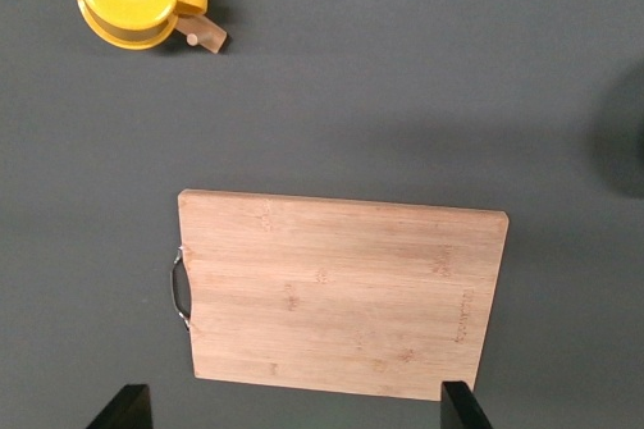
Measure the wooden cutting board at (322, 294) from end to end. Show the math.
Actual size ~ 32.3 cm
Opposite edges: (190, 285), (490, 307)
Size in pixels = sqrt((490 - 190)**2 + (307 - 285)**2) = 301 px
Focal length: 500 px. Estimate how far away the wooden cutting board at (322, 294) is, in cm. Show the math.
Distance from the camera = focal length * actual size / size in pixels = 500 * 32.3 / 301 = 53.7 cm
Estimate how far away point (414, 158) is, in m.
0.477
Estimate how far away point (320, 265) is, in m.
0.517
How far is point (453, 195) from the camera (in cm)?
48.9
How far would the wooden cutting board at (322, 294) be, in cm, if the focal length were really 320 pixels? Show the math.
Distance from the camera = focal length * actual size / size in pixels = 320 * 32.3 / 301 = 34.3 cm
